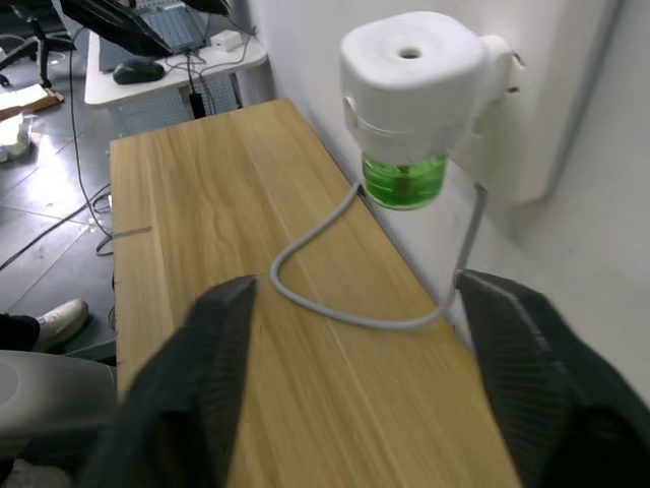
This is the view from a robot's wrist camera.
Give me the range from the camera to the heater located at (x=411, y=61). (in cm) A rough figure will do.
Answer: It's 14 cm away.
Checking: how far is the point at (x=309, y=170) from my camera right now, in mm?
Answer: Approximately 511 mm.
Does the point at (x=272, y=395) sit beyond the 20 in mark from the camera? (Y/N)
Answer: N
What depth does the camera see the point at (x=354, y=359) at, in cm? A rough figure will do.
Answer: 34 cm or so.
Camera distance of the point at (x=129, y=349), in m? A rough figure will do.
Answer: About 0.36 m.
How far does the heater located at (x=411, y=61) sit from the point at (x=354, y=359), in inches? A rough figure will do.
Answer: Roughly 10 in in a straight line.
